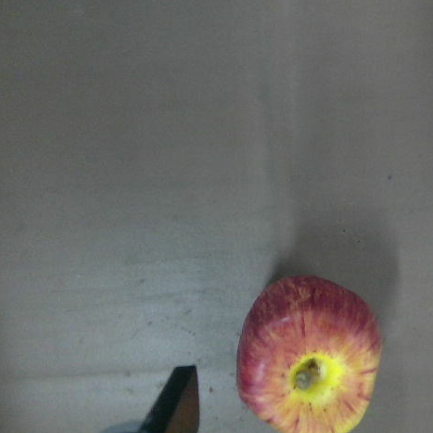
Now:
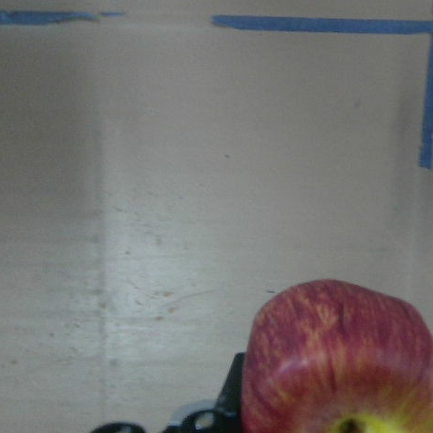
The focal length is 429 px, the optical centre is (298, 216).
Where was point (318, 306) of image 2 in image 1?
moved
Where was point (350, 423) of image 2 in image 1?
moved
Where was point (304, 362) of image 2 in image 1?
moved
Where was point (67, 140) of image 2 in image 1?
[216, 99]
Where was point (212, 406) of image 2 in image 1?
on the gripper
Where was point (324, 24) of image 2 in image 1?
out of view
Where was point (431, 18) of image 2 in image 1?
out of view
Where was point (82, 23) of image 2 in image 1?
out of view
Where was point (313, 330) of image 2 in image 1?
moved
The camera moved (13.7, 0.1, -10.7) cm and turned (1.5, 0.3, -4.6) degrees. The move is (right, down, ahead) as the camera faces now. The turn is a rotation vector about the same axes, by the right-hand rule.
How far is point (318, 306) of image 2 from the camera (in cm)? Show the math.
In image 1: it moved, so can't triangulate
Estimated depth ≈ 12.2 cm
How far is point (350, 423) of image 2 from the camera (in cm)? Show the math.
In image 1: it moved, so can't triangulate
Estimated depth ≈ 11.1 cm
